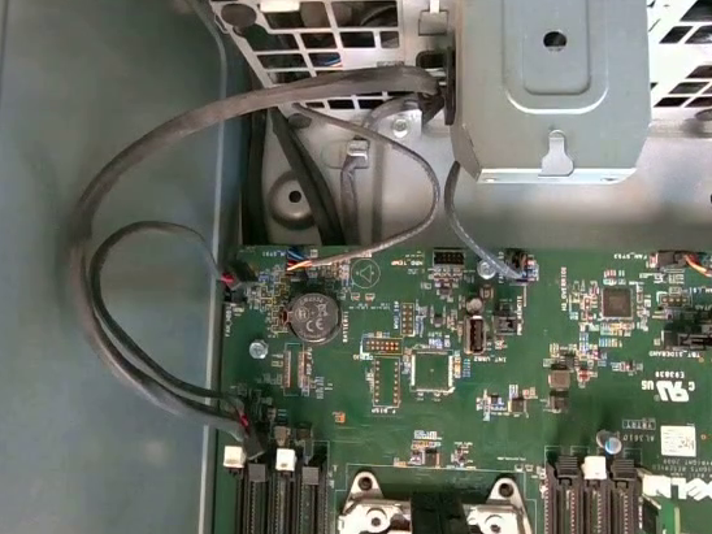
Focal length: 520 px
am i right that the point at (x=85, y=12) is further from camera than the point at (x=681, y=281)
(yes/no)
no
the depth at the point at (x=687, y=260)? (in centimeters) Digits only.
18.4
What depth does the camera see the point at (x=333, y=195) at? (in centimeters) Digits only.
24.0
